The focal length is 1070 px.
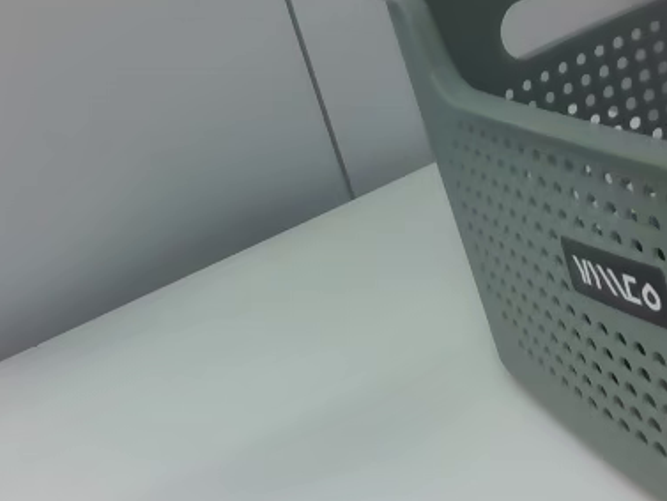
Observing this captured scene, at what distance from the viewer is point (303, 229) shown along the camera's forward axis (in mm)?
775

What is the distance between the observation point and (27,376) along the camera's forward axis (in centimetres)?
69.5

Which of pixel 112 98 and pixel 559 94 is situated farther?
pixel 112 98

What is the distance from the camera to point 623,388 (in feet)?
1.24

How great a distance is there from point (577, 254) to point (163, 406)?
0.30 m

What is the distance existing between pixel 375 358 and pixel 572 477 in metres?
0.16

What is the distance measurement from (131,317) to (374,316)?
20.0 cm

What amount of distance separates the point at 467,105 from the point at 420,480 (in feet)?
0.55

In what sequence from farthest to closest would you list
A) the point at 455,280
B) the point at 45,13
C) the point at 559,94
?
the point at 45,13 > the point at 455,280 > the point at 559,94

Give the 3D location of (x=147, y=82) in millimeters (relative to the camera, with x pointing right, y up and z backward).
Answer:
(-133, 120, -772)

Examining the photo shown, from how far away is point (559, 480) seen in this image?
16.95 inches

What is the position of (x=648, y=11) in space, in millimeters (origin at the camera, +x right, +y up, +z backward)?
(147, 111, -526)

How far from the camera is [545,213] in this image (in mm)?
378

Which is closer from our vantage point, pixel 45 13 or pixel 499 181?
pixel 499 181

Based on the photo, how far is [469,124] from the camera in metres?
0.41

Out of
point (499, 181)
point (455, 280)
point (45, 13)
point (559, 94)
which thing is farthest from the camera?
point (45, 13)

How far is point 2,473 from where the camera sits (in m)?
0.58

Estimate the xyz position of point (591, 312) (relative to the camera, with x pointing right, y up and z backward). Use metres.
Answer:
(0.089, -0.022, -0.377)

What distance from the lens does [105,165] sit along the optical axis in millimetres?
780

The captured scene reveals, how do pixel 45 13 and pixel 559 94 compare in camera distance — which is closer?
pixel 559 94

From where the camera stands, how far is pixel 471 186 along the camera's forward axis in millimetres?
438

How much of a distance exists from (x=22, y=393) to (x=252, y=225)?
23.1cm

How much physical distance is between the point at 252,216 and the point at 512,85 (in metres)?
0.34
